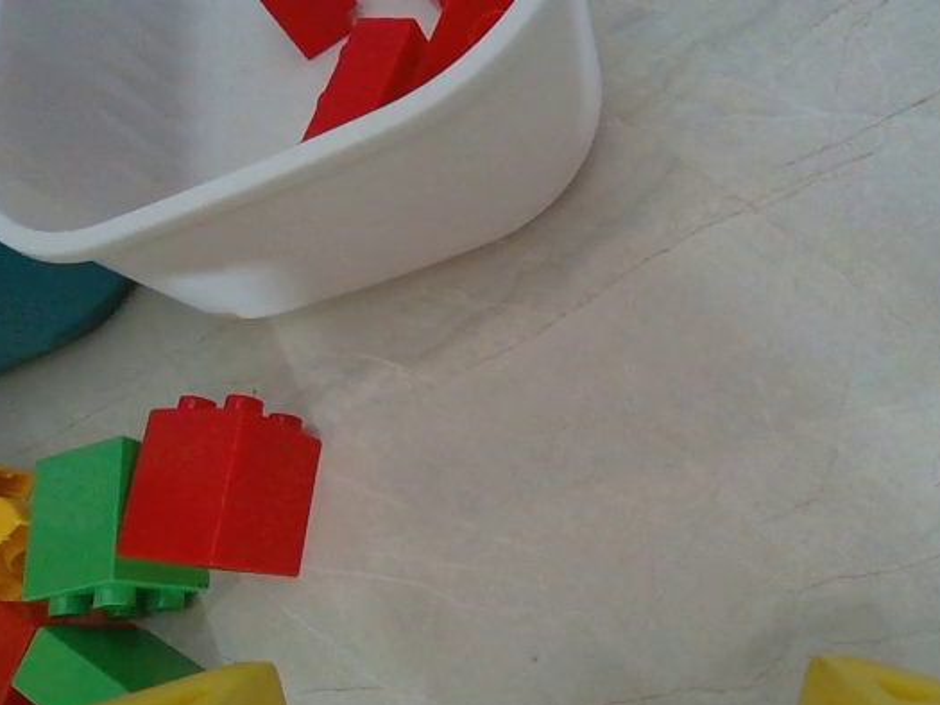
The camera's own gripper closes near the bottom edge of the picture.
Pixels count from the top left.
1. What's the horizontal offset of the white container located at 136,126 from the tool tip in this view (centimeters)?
13 to the left
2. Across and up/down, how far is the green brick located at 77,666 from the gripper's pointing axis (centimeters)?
11 to the left; 5 down
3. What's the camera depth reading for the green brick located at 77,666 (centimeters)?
17
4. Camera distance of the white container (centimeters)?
23
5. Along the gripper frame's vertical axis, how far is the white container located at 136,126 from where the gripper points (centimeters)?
6 up
